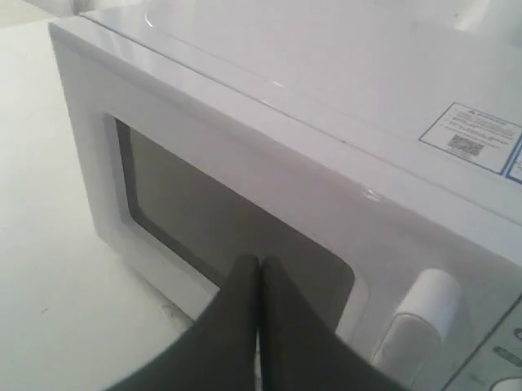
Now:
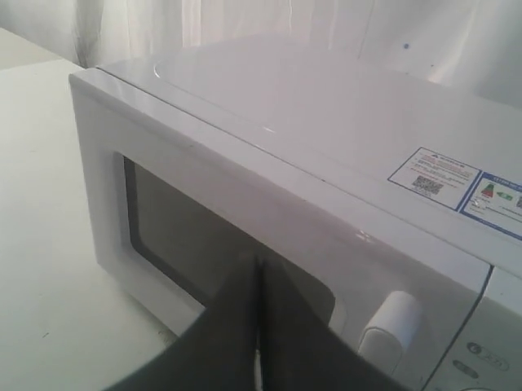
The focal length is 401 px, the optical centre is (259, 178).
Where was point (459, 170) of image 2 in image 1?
[501, 128]
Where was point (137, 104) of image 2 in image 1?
[127, 57]
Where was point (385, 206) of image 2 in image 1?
[416, 170]
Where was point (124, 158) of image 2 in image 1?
[116, 121]
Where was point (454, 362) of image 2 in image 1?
[496, 348]
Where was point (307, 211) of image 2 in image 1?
[324, 177]
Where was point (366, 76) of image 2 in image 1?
[386, 25]
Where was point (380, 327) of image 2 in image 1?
[412, 312]
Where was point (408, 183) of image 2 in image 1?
[443, 144]
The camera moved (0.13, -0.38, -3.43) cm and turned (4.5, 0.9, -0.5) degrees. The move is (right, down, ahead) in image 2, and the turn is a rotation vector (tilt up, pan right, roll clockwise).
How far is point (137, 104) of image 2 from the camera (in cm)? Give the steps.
Match in image 1: (127, 57)
Lens distortion: small
Corrected for the turn = (127, 57) rotated by (-4.5, -0.9, 0.5) degrees = (124, 89)
Disparity in y = 89 − 104 = -15 px
Pixels from centre = 89 − 178 = -89 px
Depth = (focal length × move down − pixels from centre × move ahead) / disparity = (401 × (-0.38) − (-89) × (-3.43)) / (-15) = (-152.38 − 305.27) / (-15) = -457.65 / (-15) = 30.5 cm
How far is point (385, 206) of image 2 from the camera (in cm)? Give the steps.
Match in image 1: (416, 170)
Lens distortion: small
Corrected for the turn = (416, 170) rotated by (-4.5, -0.9, 0.5) degrees = (409, 203)
Disparity in x = 409 − 385 = 24 px
Pixels from centre = 409 − 259 = 150 px
Depth = (focal length × move right − pixels from centre × move ahead) / disparity = (401 × 0.13 − 150 × (-3.43)) / 24 = (52.13 − (-514.5)) / 24 = 566.63 / 24 = 23.6 cm
